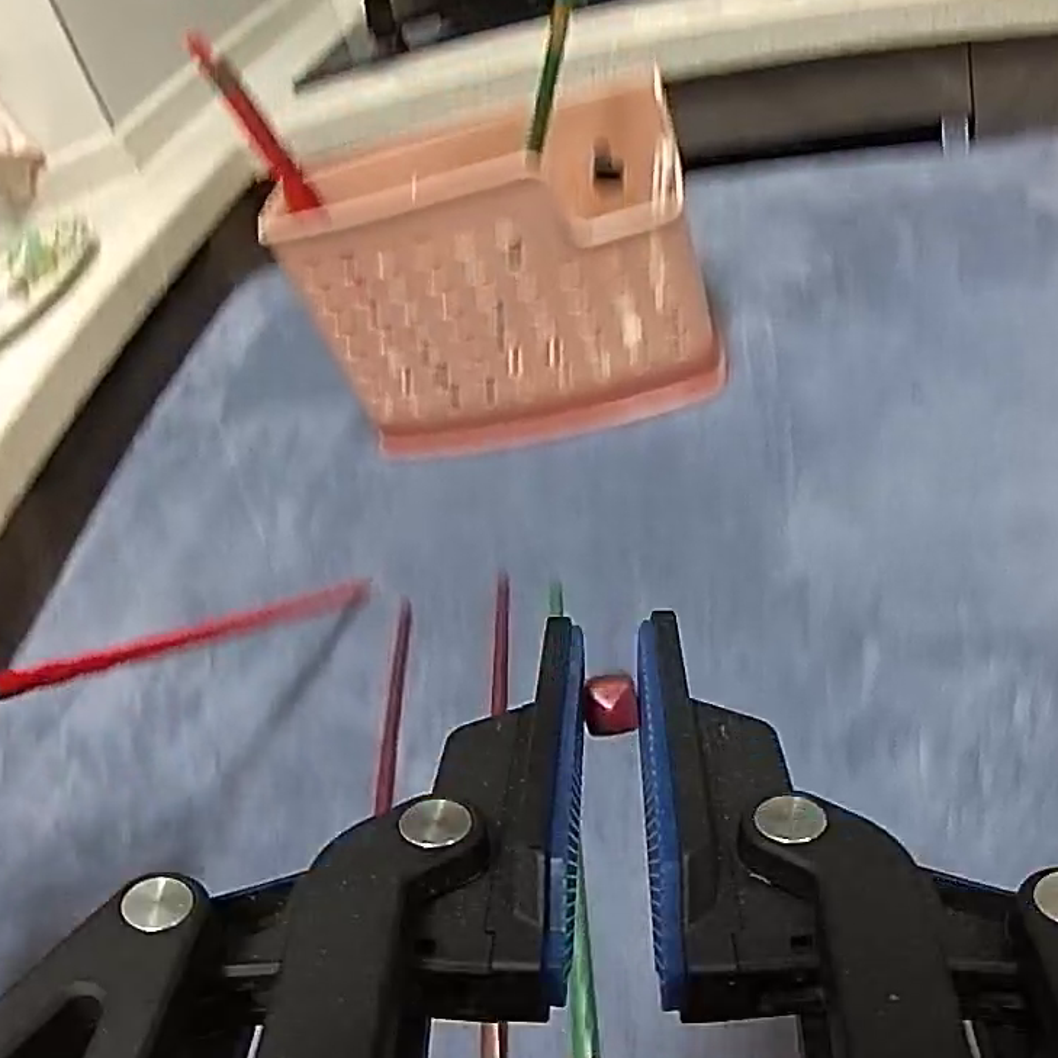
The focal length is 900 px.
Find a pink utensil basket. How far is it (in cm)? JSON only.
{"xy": [491, 292], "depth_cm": 39.0}
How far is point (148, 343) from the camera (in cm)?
65.8
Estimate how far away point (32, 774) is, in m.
0.367
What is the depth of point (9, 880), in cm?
32.2
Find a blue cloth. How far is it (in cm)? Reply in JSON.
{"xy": [1047, 560], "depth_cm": 32.0}
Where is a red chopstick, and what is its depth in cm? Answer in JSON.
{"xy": [264, 141], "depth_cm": 39.8}
